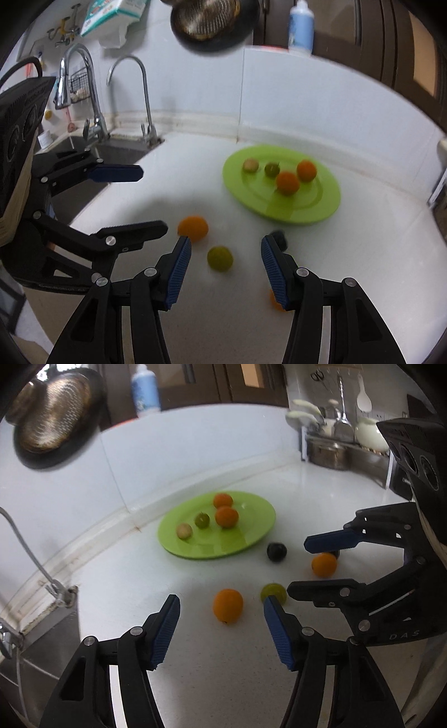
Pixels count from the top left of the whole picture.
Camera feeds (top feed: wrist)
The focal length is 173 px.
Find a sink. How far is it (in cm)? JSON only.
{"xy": [118, 151], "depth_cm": 43.5}
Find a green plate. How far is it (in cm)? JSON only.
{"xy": [313, 207], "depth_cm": 24.5}
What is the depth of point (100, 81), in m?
0.45
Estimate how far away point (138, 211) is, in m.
0.24
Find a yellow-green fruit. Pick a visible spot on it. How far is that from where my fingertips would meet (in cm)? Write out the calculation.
Where the fingertips would meet: at (226, 239), depth ≈ 12.9 cm
Yellow-green fruit: at (220, 257), depth ≈ 17.2 cm
Ahead = object depth - fingertip depth = 17.2 - 12.9 = 4.3 cm
Right of the fingertips ≈ -0.7 cm
Down from the fingertips ≈ 3.3 cm
Straight-line distance = √(ahead² + right² + down²) = √(4.3² + (-0.7)² + 3.3²) = 5.5 cm
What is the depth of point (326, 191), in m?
0.27
